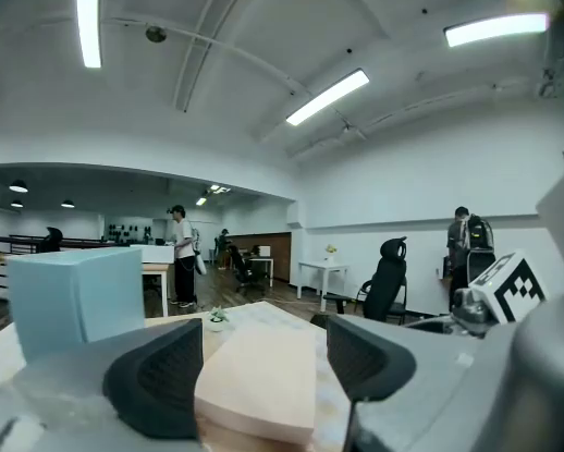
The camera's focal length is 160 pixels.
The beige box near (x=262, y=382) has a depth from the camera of 23.5 cm.
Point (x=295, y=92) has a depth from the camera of 213.8 cm.
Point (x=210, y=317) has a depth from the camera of 51.2 cm.
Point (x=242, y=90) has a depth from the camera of 211.4 cm.
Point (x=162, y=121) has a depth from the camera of 204.1 cm.
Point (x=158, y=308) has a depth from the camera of 191.6 cm.
